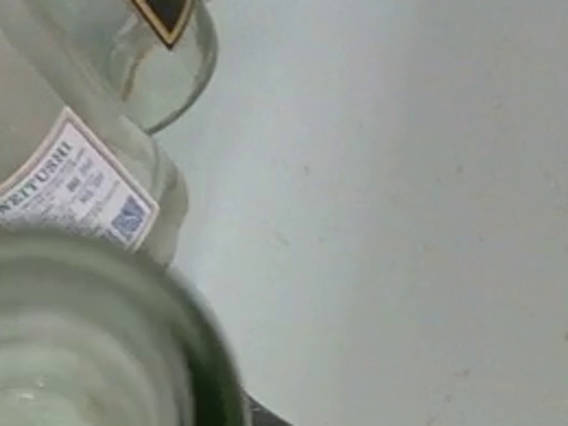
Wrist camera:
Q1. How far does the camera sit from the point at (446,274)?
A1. 18.9 inches

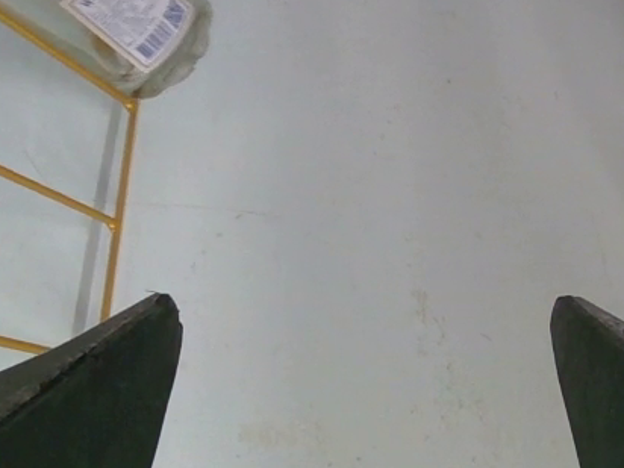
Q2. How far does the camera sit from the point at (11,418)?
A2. 3.3 inches

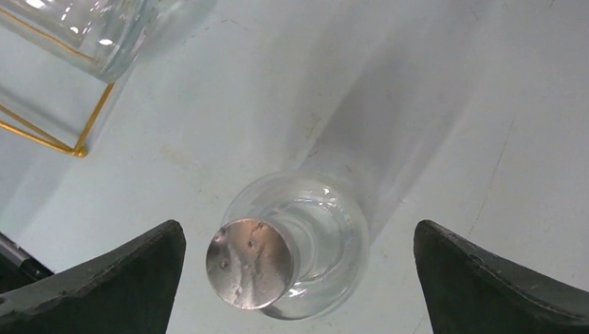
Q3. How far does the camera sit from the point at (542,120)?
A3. 13.9 inches

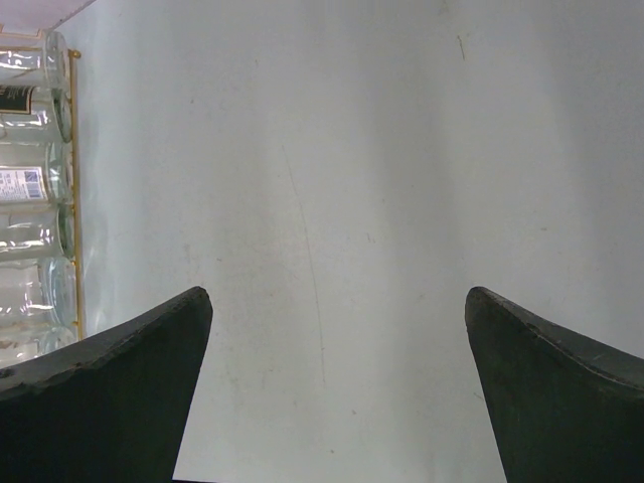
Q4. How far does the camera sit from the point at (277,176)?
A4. 18.7 inches

